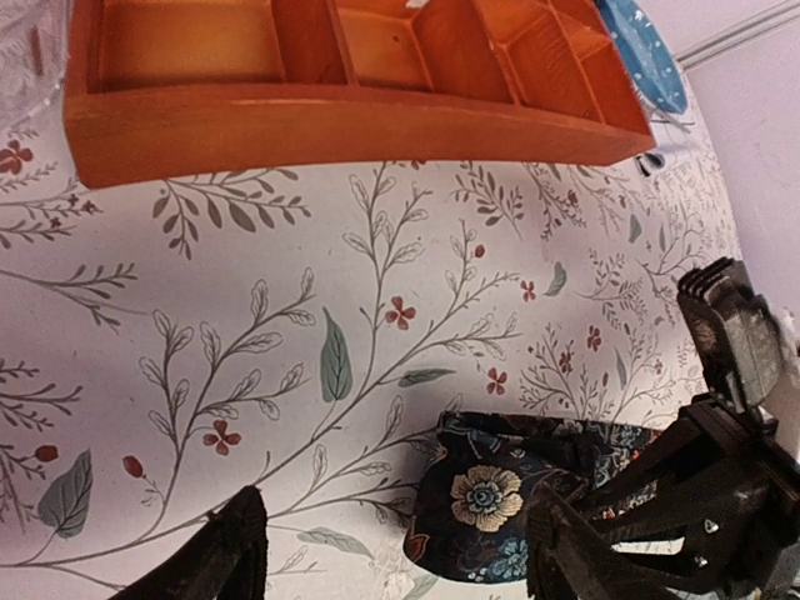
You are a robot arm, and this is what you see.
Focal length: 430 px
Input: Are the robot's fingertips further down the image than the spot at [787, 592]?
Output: No
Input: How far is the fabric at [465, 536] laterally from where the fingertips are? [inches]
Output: Right: 0.9 in
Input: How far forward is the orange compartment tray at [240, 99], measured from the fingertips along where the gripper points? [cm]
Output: Approximately 5.5 cm
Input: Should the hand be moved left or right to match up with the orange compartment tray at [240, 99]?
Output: Left
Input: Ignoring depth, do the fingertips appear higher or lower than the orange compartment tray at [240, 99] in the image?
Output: Lower
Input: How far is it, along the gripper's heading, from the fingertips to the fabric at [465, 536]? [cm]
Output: Approximately 2.0 cm
